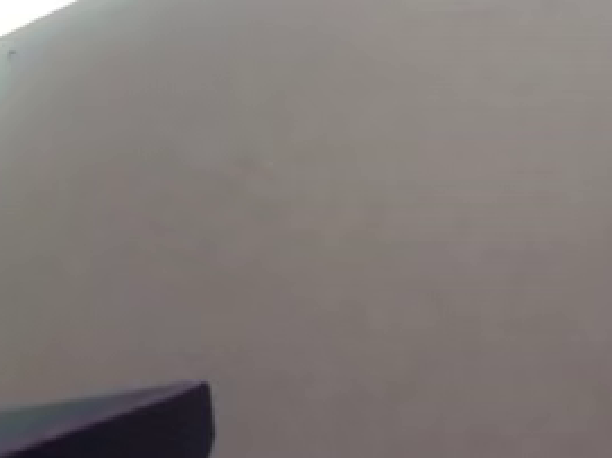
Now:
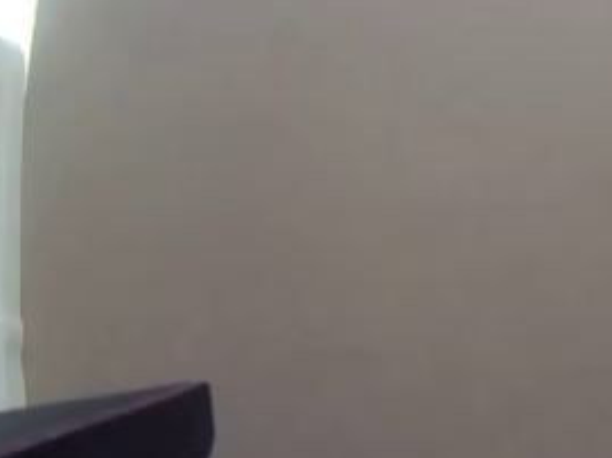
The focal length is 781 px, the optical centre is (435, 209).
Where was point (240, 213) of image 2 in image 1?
[192, 360]
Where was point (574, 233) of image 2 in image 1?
[537, 413]
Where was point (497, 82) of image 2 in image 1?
[463, 245]
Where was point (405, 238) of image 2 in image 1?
[364, 405]
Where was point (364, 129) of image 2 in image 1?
[323, 284]
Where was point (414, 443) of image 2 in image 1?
out of view
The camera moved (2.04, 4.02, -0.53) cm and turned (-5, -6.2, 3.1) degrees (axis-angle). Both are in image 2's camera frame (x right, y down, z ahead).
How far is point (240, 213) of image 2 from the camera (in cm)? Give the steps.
Match in image 1: (192, 360)
Lens distortion: too large to triangulate
Depth by eye ~ 34.4 cm
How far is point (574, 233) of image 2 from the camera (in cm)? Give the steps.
Match in image 1: (537, 413)
Lens distortion: too large to triangulate
Depth by eye ~ 29.2 cm
